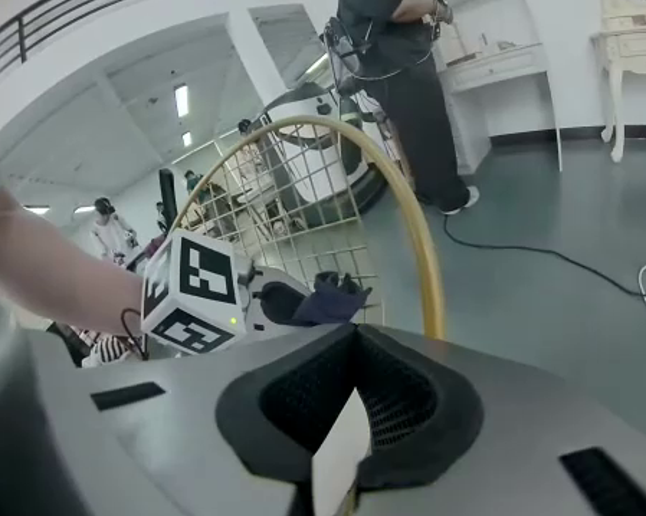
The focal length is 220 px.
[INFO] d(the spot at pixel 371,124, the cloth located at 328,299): 185.1 cm
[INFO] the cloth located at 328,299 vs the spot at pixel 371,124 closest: The cloth located at 328,299
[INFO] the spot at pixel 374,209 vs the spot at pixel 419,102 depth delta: 90.4 cm
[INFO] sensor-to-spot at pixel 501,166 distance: 111.7 cm
